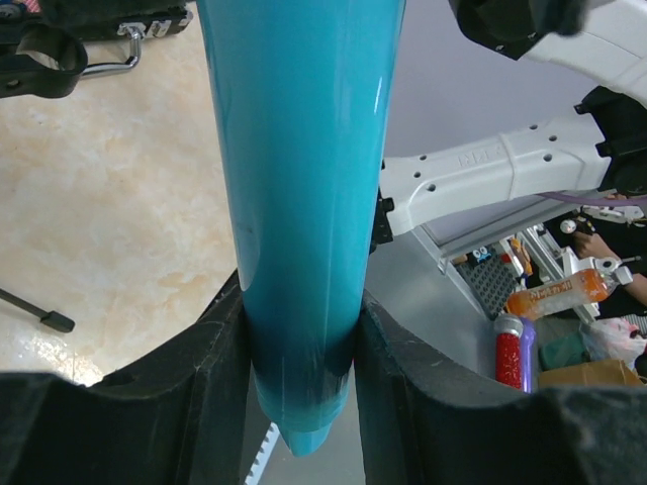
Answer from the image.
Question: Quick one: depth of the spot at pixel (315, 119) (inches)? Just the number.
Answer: 2.8

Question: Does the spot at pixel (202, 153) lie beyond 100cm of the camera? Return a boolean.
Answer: False

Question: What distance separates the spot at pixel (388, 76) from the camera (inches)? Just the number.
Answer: 3.0

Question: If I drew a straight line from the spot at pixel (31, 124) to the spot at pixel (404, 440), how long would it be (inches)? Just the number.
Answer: 16.5

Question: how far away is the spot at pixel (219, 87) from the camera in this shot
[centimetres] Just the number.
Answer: 7.4

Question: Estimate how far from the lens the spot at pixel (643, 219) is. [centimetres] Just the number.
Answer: 125.9

